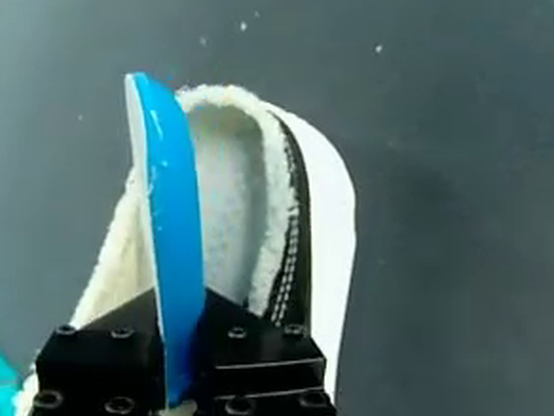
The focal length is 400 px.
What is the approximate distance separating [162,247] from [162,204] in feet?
0.03

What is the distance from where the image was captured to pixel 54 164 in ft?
0.82

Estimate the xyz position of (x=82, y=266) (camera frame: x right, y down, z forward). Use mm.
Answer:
(-117, 39, 226)

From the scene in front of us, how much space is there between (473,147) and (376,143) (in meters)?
0.04

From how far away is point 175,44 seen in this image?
21.1 cm

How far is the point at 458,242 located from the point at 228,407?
108mm

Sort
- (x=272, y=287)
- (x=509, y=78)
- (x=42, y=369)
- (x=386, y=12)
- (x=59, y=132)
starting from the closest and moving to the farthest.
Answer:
(x=42, y=369), (x=272, y=287), (x=509, y=78), (x=386, y=12), (x=59, y=132)

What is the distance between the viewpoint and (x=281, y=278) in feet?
0.38

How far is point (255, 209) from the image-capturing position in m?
0.13

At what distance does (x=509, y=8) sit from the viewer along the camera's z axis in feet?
0.45

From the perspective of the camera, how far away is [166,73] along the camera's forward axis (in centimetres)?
21.2

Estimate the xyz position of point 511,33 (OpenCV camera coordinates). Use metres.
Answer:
(0.103, -0.066, 0.136)

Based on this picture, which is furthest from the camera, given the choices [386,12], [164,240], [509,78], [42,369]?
[386,12]

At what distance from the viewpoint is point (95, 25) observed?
0.812 ft

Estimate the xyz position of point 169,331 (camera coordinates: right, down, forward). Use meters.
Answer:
(-0.025, 0.031, 0.093)

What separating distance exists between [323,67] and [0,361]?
0.32 m

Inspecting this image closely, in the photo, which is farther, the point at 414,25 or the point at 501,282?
the point at 414,25

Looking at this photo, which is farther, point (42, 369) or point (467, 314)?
point (467, 314)

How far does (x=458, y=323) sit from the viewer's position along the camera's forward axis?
0.460 feet

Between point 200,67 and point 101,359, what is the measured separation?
0.17m

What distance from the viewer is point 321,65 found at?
0.567ft

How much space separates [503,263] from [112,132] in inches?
8.62

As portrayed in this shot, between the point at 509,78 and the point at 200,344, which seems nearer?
the point at 200,344
